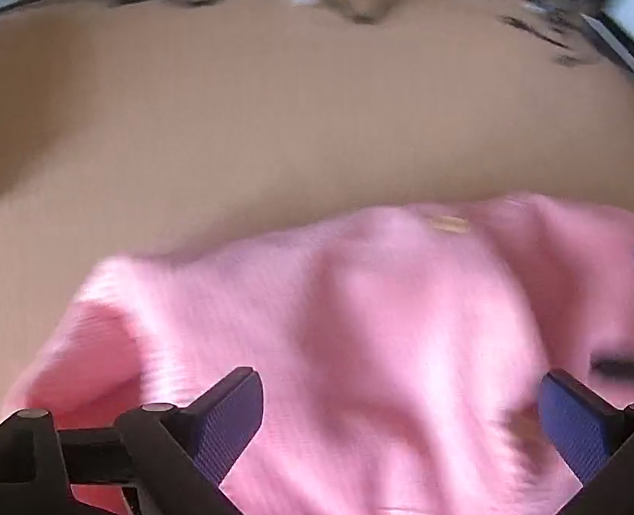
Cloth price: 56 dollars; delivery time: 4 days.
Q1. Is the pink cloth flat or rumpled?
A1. The pink cloth is rumpled, with soft folds.

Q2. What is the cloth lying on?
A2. It is lying on a plain tan surface.

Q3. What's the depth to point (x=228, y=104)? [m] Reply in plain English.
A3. From where the picture was taken, point (x=228, y=104) is about 0.347 meters away.

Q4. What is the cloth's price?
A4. The cloth's price is 56 dollars.

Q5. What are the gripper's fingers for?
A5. Grasping and holding objects.

